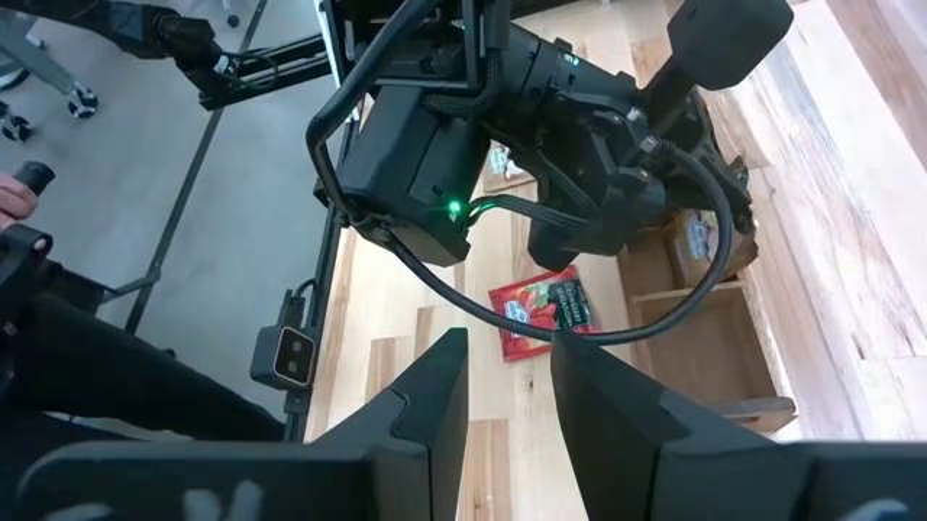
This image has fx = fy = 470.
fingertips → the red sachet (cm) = 28
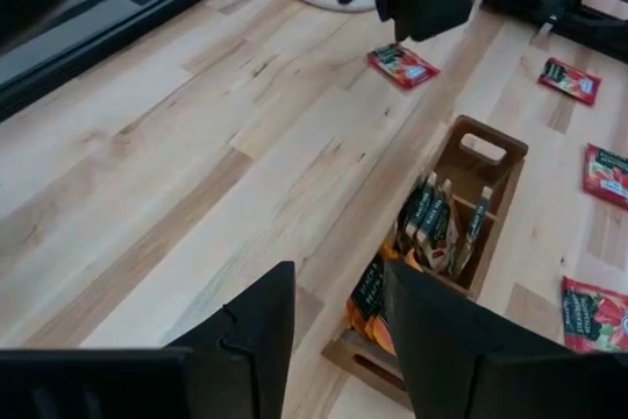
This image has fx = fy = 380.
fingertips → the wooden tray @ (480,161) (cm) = 31
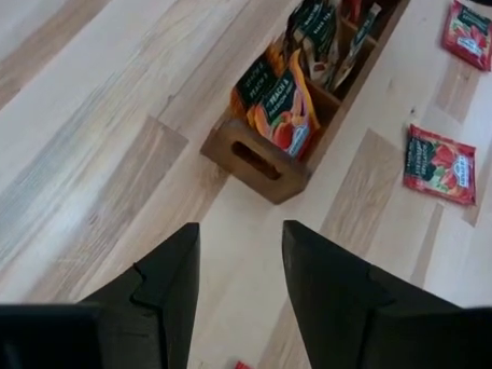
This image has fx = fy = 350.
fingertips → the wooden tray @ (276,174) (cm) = 16
